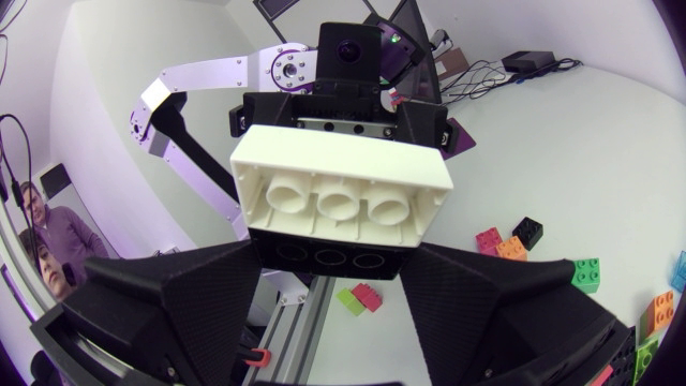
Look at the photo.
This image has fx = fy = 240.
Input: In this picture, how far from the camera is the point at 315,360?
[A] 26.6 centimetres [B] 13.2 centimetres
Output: [A] 26.6 centimetres
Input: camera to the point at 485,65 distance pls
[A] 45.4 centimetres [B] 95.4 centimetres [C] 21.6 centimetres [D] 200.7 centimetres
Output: [B] 95.4 centimetres
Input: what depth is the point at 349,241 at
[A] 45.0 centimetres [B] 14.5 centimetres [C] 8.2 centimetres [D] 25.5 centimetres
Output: [C] 8.2 centimetres
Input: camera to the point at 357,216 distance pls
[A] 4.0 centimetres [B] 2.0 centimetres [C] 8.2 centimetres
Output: [C] 8.2 centimetres
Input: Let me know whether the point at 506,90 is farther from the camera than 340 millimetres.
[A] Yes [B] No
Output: [A] Yes
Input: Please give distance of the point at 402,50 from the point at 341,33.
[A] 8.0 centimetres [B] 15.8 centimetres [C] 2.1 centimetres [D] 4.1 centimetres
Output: [A] 8.0 centimetres
